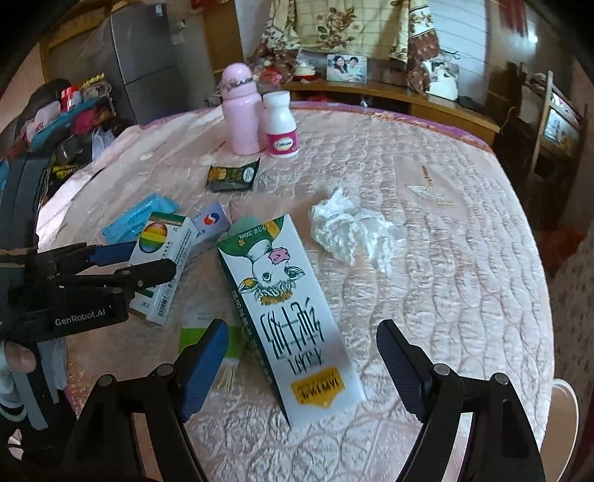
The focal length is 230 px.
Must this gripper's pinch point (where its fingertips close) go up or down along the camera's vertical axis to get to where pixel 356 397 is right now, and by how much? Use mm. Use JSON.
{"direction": "down", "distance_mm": 38}

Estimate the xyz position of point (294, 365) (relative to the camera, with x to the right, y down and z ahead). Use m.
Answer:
(-0.002, 0.053, 0.112)

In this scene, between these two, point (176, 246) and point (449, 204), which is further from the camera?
point (449, 204)

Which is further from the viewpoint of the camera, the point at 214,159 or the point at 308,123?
the point at 308,123

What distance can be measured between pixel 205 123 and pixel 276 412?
710 mm

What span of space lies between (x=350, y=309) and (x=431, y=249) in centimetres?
11.1

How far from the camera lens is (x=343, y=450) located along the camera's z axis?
114mm

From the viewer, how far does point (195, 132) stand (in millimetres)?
504

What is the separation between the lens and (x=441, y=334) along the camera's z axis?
15.5 cm

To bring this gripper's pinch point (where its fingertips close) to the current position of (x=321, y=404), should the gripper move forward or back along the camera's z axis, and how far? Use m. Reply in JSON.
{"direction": "back", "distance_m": 0.022}

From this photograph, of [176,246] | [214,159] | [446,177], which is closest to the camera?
[176,246]

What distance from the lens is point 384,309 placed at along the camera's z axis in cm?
17.6

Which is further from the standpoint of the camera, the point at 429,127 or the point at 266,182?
the point at 429,127

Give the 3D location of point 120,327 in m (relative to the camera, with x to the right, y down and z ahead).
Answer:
(-0.188, 0.068, 0.181)

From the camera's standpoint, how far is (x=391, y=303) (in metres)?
0.179

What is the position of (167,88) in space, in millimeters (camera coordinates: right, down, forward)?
(-1035, -1379, 1180)

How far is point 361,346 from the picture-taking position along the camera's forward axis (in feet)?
0.522

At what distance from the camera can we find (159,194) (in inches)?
12.79

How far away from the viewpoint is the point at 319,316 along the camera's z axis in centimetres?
11.8

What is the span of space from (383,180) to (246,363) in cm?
27.9

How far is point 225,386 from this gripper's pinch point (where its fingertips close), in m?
0.079

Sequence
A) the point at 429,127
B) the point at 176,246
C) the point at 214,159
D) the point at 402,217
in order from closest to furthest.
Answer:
the point at 176,246 → the point at 402,217 → the point at 214,159 → the point at 429,127

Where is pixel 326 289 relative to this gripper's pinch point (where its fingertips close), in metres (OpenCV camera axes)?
(0.022, -0.014, 0.063)

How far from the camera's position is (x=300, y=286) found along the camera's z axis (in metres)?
0.122

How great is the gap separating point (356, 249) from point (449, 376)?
0.138 metres

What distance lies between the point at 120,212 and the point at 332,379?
423mm

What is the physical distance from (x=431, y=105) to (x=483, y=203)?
1.068 meters
